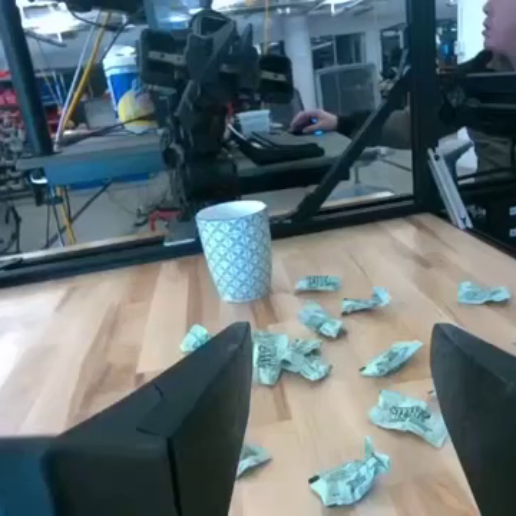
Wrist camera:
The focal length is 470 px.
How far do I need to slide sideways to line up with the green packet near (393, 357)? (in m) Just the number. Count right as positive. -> 0.065
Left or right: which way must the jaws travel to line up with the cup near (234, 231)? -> left
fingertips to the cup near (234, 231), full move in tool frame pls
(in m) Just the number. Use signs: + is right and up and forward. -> [-0.082, -0.083, 0.380]
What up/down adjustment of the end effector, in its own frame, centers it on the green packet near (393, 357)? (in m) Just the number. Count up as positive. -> -0.149
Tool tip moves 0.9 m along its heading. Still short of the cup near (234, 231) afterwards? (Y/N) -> N
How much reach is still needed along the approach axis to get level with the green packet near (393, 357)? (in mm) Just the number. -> 237
